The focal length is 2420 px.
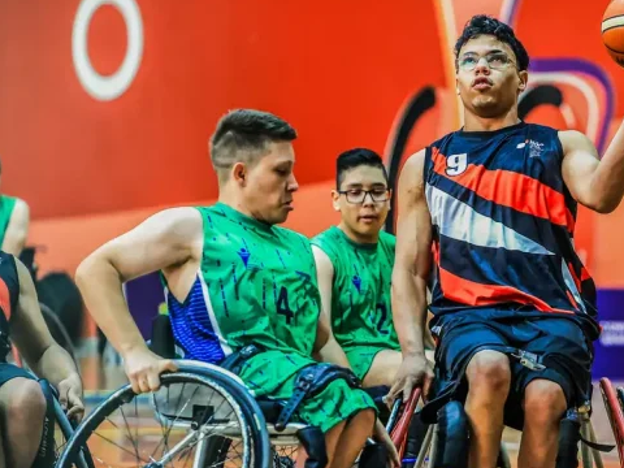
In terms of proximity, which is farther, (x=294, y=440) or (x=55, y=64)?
(x=55, y=64)

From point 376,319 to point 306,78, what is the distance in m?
12.2

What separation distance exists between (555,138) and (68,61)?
14685mm

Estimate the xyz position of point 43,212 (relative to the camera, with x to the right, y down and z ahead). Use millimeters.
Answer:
(-2227, -178, 20108)

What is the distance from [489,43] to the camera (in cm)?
584

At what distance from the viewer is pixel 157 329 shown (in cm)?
551

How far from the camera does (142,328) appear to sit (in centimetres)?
1746

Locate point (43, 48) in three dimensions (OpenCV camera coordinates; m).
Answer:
(-2.23, -1.54, 20.15)

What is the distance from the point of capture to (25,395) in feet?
17.9

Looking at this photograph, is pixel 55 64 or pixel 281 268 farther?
pixel 55 64

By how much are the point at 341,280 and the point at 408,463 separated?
1237 millimetres

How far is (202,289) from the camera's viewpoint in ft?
16.8

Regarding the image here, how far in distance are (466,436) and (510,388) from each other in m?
0.16

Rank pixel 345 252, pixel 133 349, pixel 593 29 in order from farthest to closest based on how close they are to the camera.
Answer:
pixel 593 29
pixel 345 252
pixel 133 349

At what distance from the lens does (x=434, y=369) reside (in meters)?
5.71

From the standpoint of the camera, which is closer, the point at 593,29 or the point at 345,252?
the point at 345,252

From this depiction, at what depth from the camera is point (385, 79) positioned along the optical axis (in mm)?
19275

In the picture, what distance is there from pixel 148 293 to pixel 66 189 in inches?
95.6

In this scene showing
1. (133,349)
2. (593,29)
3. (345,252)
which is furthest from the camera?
(593,29)

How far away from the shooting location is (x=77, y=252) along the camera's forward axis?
20.0 metres

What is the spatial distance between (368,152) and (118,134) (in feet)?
41.2

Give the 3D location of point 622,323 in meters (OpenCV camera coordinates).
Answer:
(2.32, 0.67, 18.15)

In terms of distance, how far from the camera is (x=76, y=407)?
570cm
